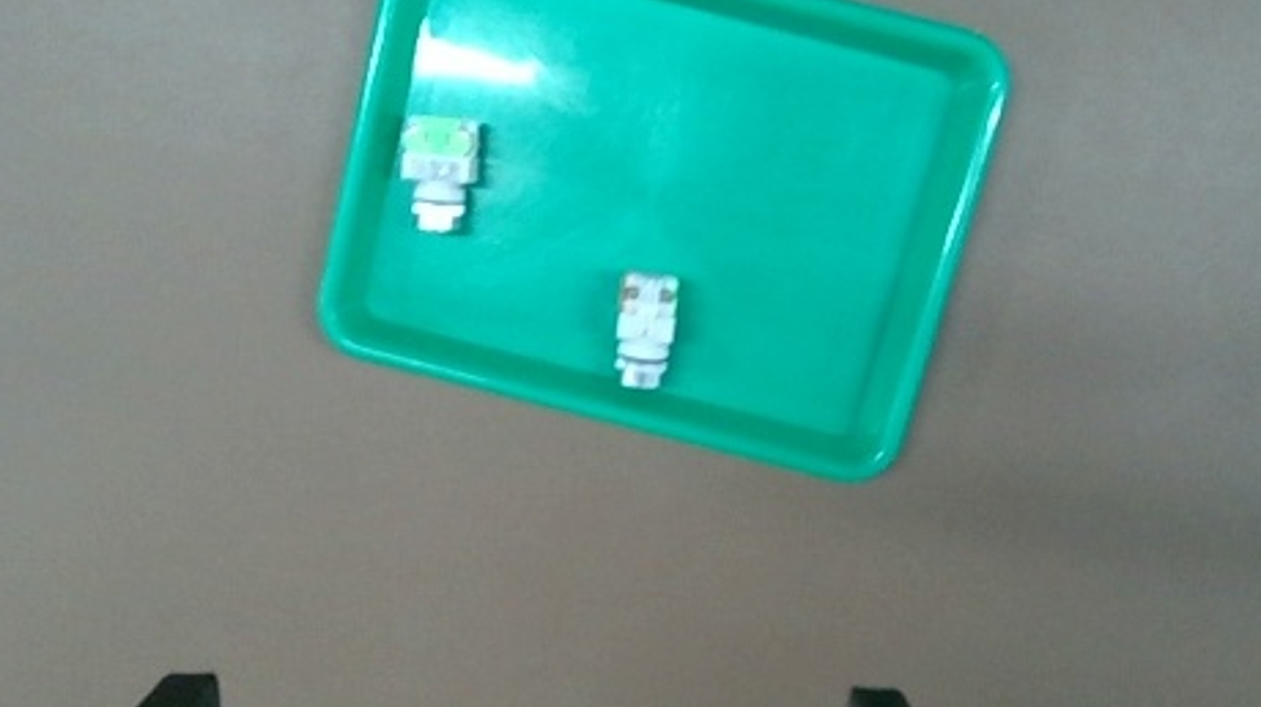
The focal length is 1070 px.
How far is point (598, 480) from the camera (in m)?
0.633
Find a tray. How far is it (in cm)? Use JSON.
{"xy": [757, 201], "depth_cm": 60.1}
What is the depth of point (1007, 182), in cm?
59.1
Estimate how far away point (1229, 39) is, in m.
0.572
